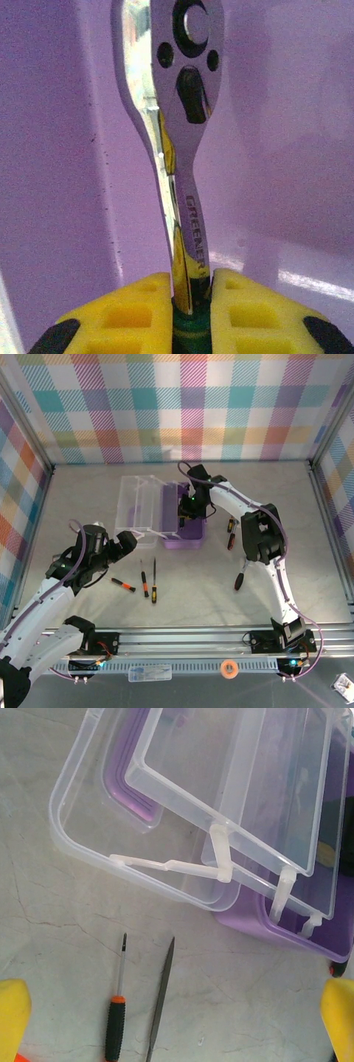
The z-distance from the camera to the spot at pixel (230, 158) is 104 mm.
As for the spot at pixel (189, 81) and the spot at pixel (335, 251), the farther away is the spot at pixel (335, 251).
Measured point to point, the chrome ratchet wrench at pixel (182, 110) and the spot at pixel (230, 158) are 42 mm apart.
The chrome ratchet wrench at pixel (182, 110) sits 67 mm from the camera.
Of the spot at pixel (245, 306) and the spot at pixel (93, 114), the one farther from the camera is the spot at pixel (93, 114).
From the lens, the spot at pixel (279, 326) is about 61 mm away.
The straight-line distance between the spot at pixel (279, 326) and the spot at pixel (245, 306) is 9 mm.
